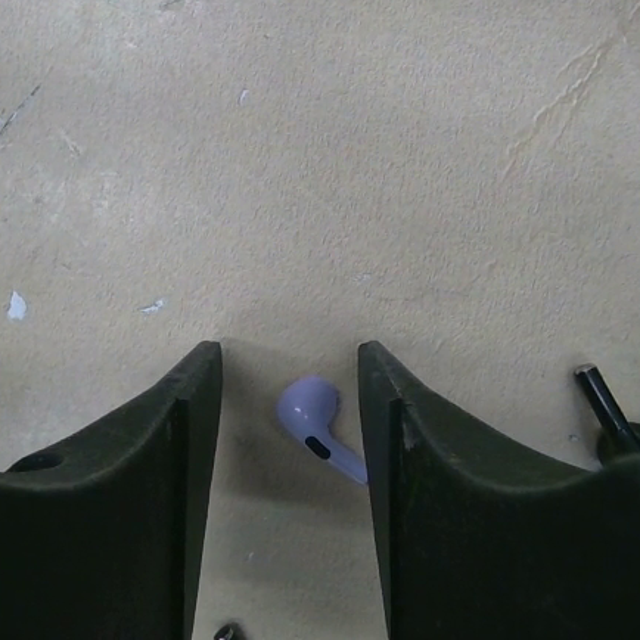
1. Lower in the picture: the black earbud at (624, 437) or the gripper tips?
The black earbud at (624, 437) is lower in the picture.
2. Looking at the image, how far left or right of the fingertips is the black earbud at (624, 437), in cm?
From here, 8.3 centimeters to the right.
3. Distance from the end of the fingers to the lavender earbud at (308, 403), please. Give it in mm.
Estimated at 14 millimeters.
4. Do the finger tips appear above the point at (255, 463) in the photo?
Yes.
